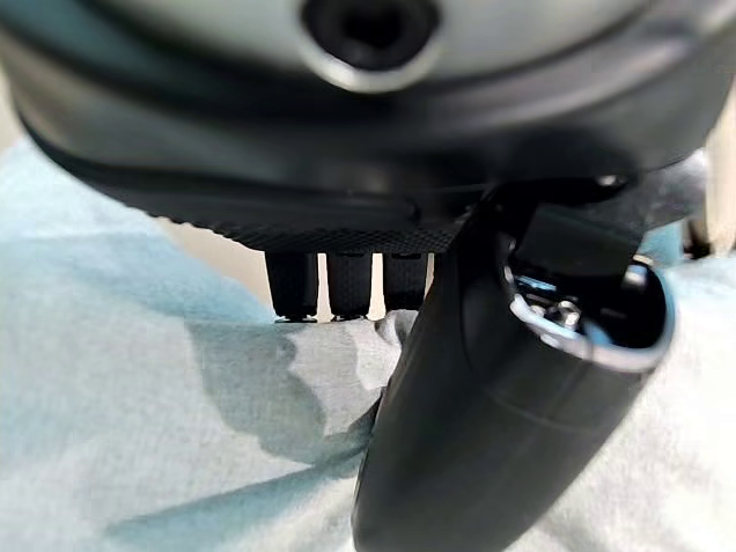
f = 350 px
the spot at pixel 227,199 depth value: 6.3 centimeters
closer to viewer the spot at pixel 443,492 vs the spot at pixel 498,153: the spot at pixel 498,153
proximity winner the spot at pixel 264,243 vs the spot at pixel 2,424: the spot at pixel 264,243
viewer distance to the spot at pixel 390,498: 9.4 centimeters
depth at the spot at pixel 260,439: 9.9 centimeters
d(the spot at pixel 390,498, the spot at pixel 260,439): 4.0 centimeters
